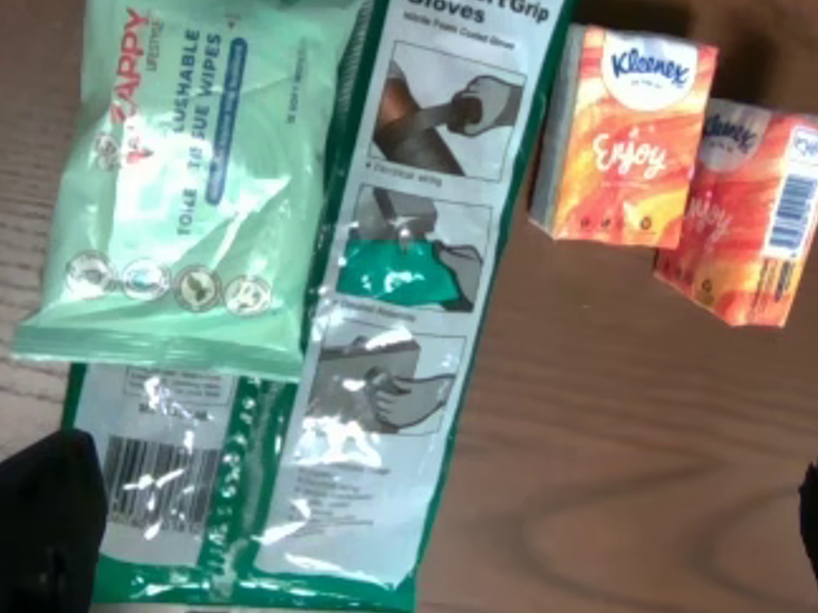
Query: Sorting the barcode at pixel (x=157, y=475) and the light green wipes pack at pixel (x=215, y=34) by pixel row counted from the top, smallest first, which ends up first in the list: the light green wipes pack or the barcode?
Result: the light green wipes pack
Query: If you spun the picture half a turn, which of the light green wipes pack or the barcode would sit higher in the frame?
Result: the barcode
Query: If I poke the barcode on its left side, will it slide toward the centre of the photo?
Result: yes
